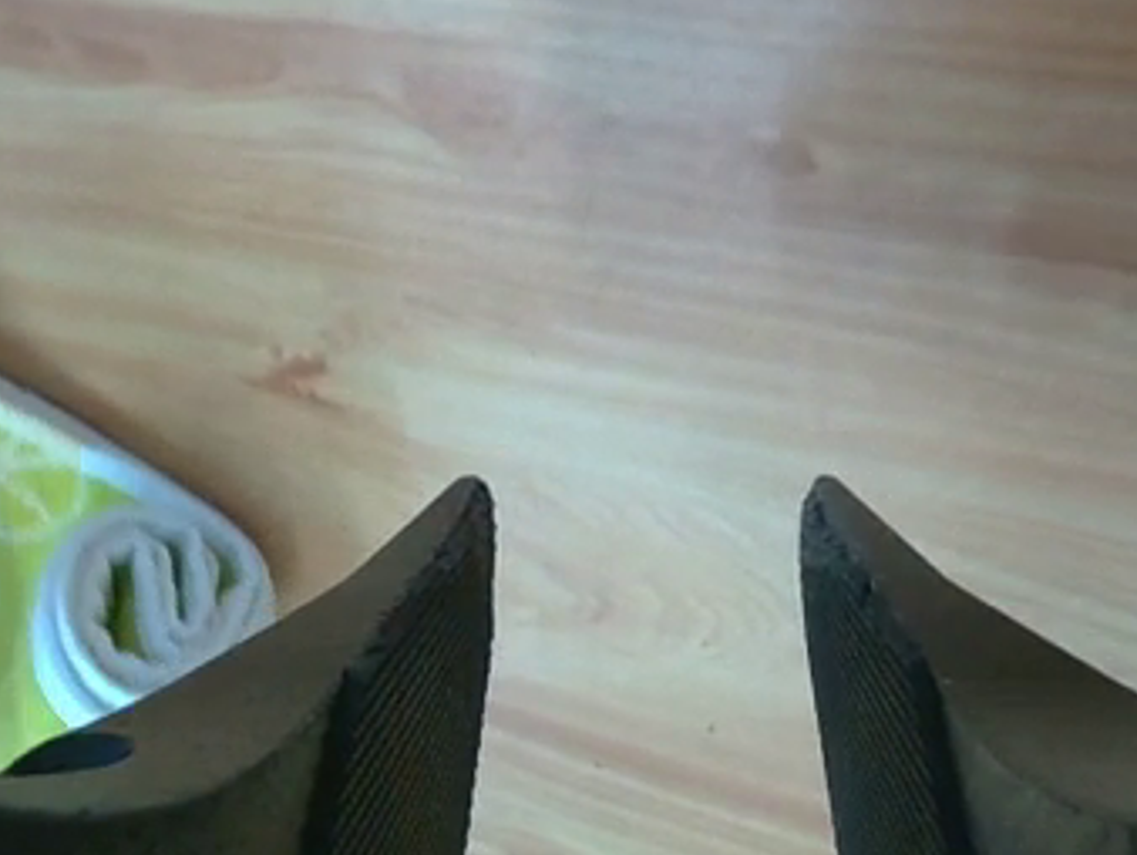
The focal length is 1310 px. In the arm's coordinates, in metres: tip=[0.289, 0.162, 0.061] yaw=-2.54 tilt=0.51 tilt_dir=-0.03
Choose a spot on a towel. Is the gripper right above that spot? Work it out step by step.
Towel: at (18, 580)
Going straight down, the gripper lands at: (783, 316)
Gap right in the picture ≈ -0.166 m
Gap up in the picture ≈ -0.102 m
Picture right, in the arm's axes = (cos(yaw), sin(yaw)) = (cos(-2.54), sin(-2.54)) = (-0.824, -0.566)
Picture up, in the arm's axes = (-sin(yaw), cos(yaw)) = (0.566, -0.824)
Move = gap right · picture right + gap up · picture up = -0.166 · (-0.824, -0.566) + (-0.102) · (0.566, -0.824) = (0.079, 0.178) m
Goal = tip + move = (0.289, 0.162) + (0.079, 0.178) = (0.368, 0.340) m
Length of the move = √(0.079² + 0.178²) = 0.195 m
Lined up (within 0.02 m)? 0.195 ≥ 0.02, so no
